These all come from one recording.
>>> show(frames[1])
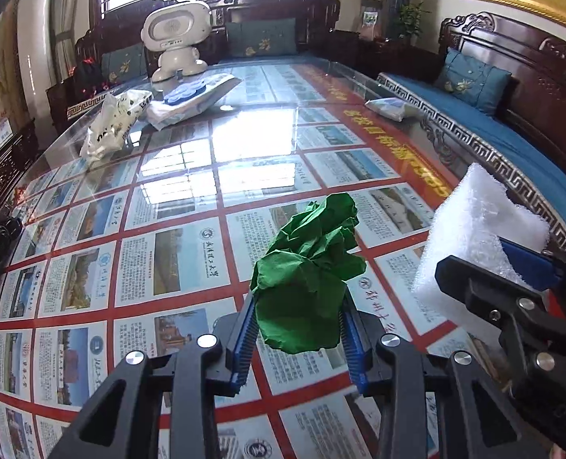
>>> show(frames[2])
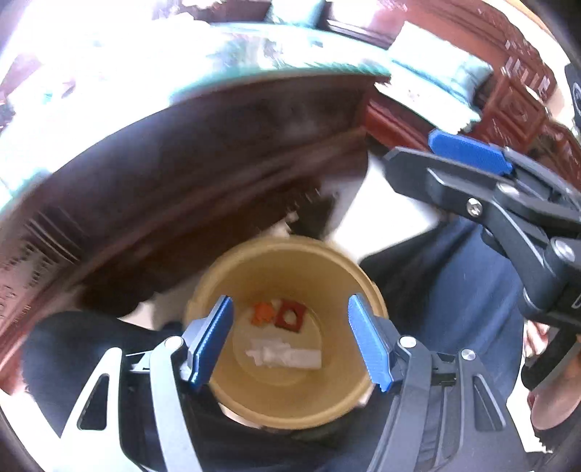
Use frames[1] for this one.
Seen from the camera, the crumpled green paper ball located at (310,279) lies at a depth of 3.7 inches.
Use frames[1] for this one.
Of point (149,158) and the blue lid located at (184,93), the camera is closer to point (149,158).
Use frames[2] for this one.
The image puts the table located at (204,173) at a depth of 8.7 inches.
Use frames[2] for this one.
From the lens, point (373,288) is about 12.5 inches away.
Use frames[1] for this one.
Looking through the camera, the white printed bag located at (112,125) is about 11.3 inches away.
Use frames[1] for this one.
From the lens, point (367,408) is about 4.3 inches away.
